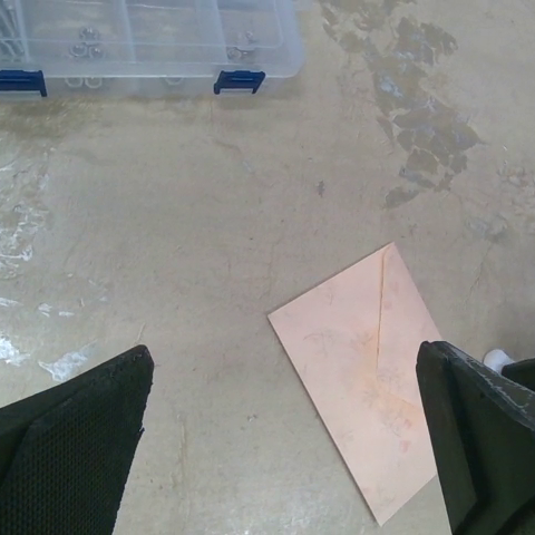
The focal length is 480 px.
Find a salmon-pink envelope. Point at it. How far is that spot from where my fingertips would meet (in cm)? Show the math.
Where the fingertips would meet: pixel (292, 350), depth ≈ 14.8 cm
Salmon-pink envelope: pixel (362, 379), depth ≈ 32.9 cm
Forward = object depth - fingertip depth = 32.9 - 14.8 = 18.1 cm
Right of the fingertips ≈ 3.8 cm
Down from the fingertips ≈ 5.0 cm
Distance = sqrt(forward^2 + right^2 + down^2) = sqrt(18.1^2 + 3.8^2 + 5.0^2) = 19.2 cm
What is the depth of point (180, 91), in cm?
30.4
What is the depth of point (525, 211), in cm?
41.7
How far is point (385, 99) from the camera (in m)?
0.371
